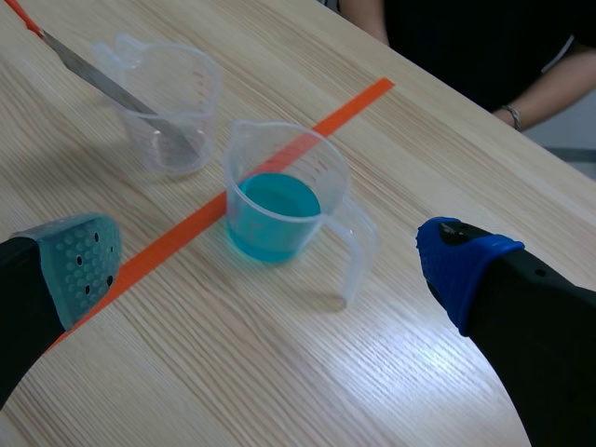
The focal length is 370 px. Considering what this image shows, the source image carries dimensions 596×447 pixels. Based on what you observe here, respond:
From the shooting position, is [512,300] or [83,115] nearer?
[512,300]

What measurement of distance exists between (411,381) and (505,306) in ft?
0.793

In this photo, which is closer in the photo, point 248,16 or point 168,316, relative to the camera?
point 168,316

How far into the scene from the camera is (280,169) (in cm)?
32.2

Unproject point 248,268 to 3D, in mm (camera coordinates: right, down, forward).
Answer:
(-48, 41, 317)

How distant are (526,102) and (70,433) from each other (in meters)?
0.782

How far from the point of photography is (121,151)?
35.7cm

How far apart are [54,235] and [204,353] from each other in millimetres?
216

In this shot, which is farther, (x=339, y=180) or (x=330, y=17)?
(x=330, y=17)

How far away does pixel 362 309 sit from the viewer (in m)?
0.315

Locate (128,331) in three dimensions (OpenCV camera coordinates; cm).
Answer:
(-13.3, 8.4, 27.4)

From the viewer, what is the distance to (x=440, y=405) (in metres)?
0.285

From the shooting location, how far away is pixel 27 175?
1.070 feet

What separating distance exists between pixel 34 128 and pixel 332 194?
0.991 ft

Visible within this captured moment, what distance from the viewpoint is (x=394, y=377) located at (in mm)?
290

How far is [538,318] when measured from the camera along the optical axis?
0.071 m

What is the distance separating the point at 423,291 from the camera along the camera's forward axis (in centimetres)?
33.3

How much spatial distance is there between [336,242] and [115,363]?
0.205 metres

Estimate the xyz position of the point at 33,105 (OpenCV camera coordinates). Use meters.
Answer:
(-0.275, -0.118, 0.366)

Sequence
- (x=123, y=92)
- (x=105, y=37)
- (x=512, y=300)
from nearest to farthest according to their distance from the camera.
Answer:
1. (x=512, y=300)
2. (x=123, y=92)
3. (x=105, y=37)

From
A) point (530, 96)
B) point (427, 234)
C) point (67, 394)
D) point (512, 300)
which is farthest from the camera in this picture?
point (530, 96)

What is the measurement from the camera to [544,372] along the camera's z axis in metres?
0.070

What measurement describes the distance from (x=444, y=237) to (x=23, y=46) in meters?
0.510
